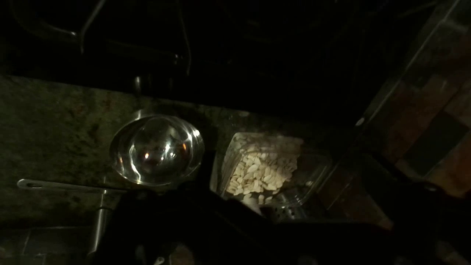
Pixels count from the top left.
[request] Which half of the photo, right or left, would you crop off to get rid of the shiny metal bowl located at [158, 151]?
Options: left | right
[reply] left
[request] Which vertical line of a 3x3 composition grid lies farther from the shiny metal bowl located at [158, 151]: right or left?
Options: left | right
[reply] right
